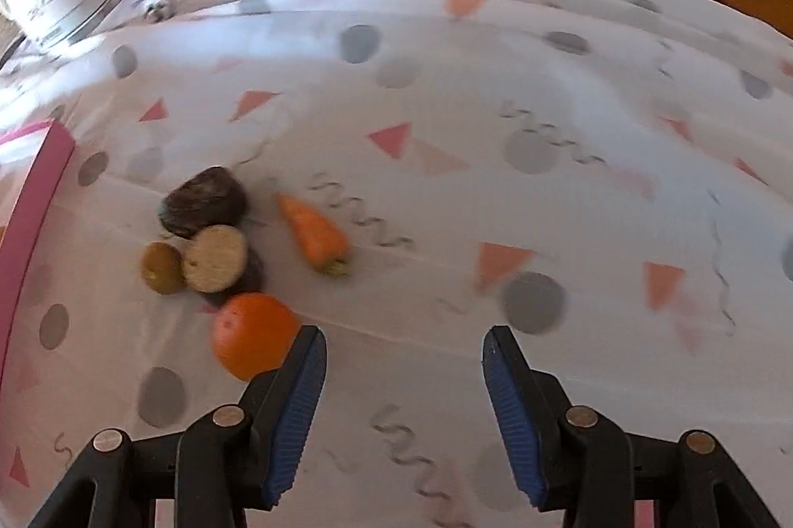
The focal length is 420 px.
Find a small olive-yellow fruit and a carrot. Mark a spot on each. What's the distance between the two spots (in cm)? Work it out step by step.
Small olive-yellow fruit: at (161, 267), depth ≈ 18.2 cm
Carrot: at (313, 232), depth ≈ 19.0 cm
Offset in the image plane ≈ 8.0 cm
Depth offset = 19.0 − 18.2 = 0.8 cm
Distance = √(offset in the image plane² + depth offset²) = √(8.0² + 0.8²) = 8.0 cm
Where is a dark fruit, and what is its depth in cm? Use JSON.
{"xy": [204, 201], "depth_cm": 18.9}
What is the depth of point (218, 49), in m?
0.279
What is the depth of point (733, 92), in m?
0.193
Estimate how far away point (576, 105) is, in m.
0.220
